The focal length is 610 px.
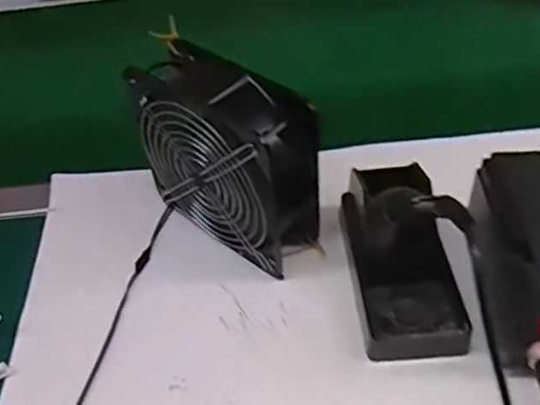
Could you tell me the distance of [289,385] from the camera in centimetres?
43.2

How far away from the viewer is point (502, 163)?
1.513ft

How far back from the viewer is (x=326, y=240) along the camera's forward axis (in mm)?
506

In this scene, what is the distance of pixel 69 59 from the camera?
3.146 feet

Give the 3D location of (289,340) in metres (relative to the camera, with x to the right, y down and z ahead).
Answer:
(0.014, 0.102, 0.455)

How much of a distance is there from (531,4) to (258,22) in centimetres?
36.5

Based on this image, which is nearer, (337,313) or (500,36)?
(337,313)

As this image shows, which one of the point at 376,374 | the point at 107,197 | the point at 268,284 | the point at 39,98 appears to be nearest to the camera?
the point at 376,374

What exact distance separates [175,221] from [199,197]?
0.200 feet

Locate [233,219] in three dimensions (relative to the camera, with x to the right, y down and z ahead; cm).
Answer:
(-2.9, 1.4, 48.1)

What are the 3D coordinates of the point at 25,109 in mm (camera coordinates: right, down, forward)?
(-423, -160, 1043)

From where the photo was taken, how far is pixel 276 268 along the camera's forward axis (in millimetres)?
486

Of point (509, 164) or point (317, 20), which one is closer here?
point (509, 164)

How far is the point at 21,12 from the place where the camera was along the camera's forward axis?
0.864 meters

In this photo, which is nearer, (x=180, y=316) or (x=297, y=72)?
(x=180, y=316)

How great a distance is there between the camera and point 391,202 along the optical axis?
45.0cm

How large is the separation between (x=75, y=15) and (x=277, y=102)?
571mm

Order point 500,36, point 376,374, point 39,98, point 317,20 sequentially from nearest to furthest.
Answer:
point 376,374 → point 500,36 → point 317,20 → point 39,98

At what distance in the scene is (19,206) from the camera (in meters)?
0.567

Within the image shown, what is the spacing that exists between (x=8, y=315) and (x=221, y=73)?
25.2 cm

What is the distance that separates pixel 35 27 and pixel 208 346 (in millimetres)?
644

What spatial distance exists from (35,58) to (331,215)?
2.123 ft

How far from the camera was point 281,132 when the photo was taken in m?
0.422
